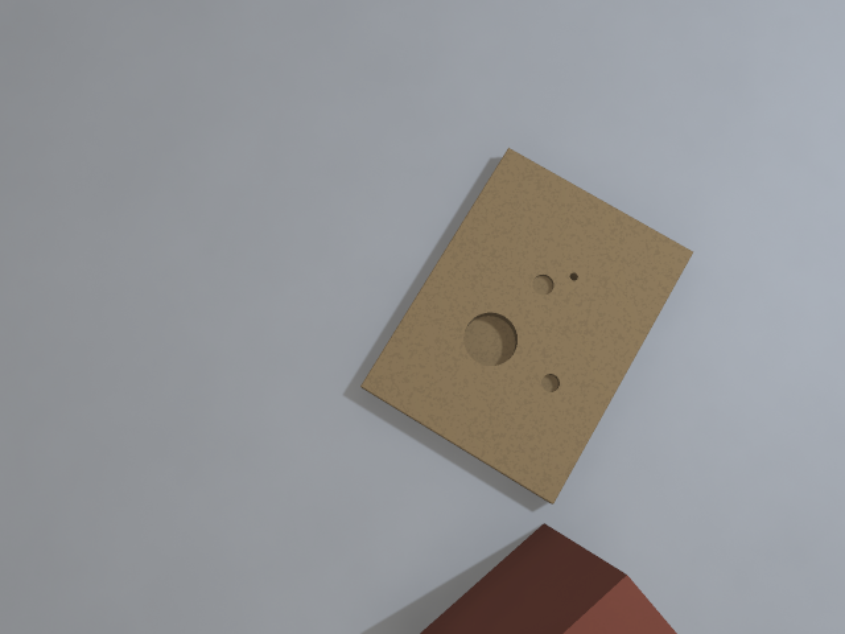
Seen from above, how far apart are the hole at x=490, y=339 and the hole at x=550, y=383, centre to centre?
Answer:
3.8 centimetres
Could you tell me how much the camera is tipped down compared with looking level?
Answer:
80 degrees
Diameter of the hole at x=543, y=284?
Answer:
1.1 centimetres
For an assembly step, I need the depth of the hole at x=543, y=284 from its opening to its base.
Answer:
0.3 centimetres
